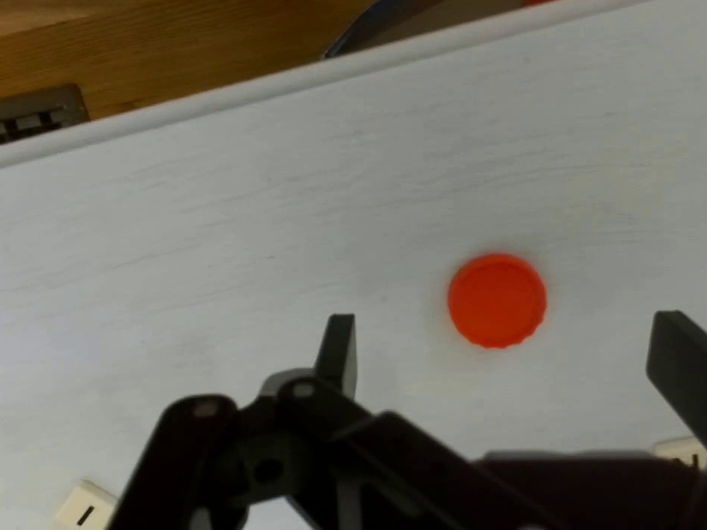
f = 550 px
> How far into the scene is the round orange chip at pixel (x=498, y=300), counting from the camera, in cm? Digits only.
18.3
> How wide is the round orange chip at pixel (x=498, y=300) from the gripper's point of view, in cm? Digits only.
3.3
